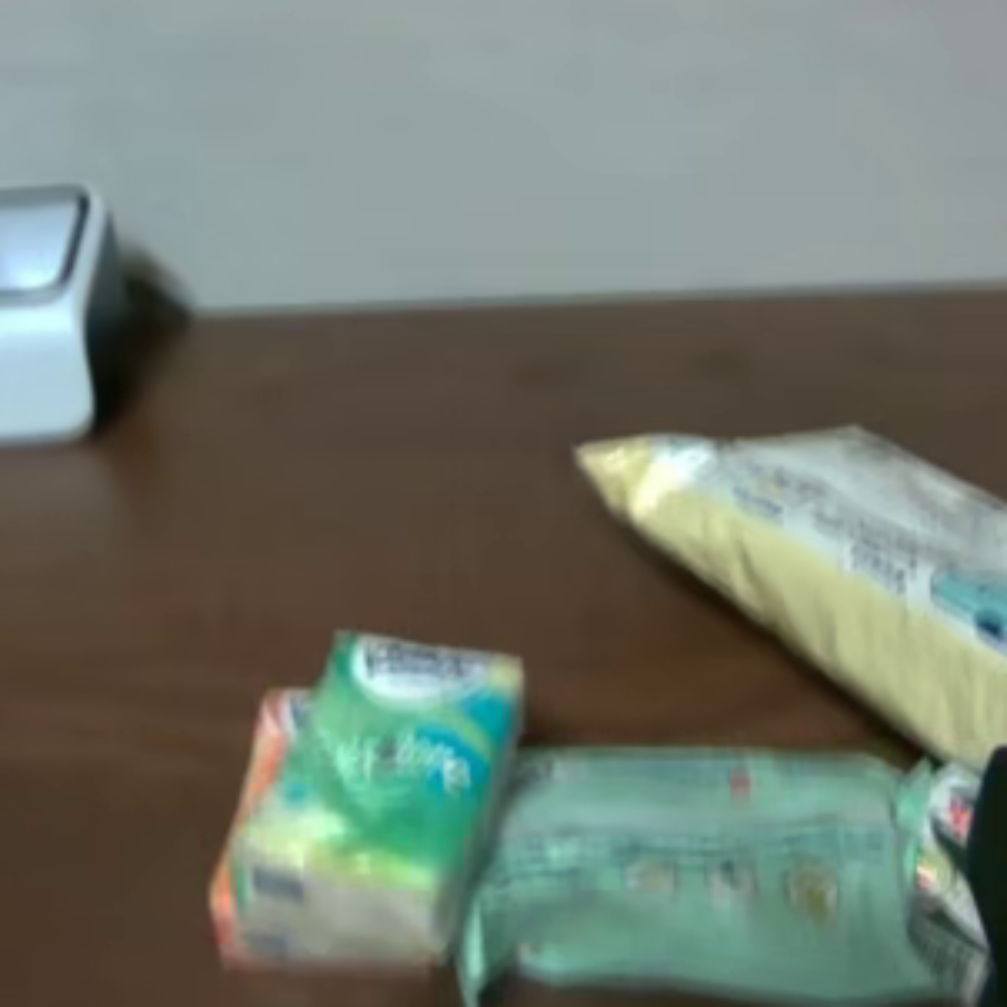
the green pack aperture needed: 49 mm
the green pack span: 74 mm
